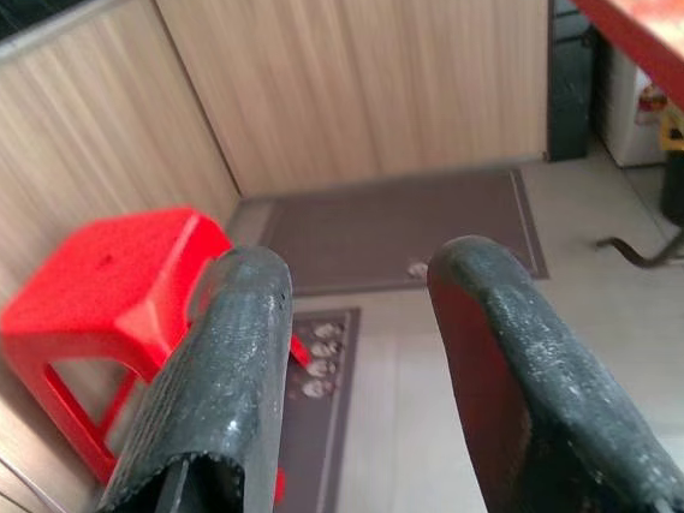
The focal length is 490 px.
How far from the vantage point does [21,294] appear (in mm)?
765

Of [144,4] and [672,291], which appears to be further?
[144,4]

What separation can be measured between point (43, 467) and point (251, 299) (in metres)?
0.978

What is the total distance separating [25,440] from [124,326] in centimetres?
36.5

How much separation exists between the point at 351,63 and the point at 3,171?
84.2 centimetres

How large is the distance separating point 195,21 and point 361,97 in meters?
0.480

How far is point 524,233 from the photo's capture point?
121.1cm

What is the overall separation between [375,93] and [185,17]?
537 millimetres

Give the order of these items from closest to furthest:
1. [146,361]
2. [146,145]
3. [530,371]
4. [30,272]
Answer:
[530,371] < [146,361] < [30,272] < [146,145]

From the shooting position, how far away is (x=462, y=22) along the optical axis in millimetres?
1177

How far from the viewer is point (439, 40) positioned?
1210mm

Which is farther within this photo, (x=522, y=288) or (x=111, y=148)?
(x=111, y=148)

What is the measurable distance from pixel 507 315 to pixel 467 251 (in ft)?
0.081

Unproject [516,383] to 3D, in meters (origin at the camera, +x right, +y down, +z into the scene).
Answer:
(0.023, 0.016, 0.064)

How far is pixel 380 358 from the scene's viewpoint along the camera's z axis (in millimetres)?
1033

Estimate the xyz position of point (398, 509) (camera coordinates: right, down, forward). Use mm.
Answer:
(94, 426, 825)

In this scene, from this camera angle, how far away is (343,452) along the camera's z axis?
0.910 metres

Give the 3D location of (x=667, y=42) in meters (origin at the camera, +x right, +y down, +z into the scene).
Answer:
(0.145, -0.095, 0.216)

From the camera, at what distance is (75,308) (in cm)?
69.3

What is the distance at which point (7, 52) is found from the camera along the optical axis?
2.779 feet

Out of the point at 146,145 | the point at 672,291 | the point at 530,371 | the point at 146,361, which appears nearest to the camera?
the point at 530,371

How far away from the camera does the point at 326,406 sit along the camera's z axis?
981 millimetres

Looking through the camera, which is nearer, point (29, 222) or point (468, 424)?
point (468, 424)
